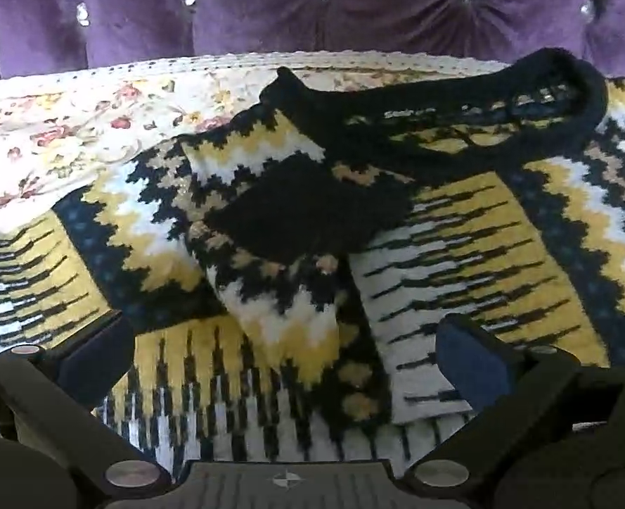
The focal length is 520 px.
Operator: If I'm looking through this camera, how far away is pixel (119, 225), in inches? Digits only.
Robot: 9.5
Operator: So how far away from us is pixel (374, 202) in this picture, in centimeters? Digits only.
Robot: 23.4
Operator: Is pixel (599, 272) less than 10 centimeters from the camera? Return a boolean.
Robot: false
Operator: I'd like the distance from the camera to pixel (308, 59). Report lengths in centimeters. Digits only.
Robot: 31.3
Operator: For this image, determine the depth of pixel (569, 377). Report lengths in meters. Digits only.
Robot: 0.086
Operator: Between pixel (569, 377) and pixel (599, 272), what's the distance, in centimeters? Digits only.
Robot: 13.1
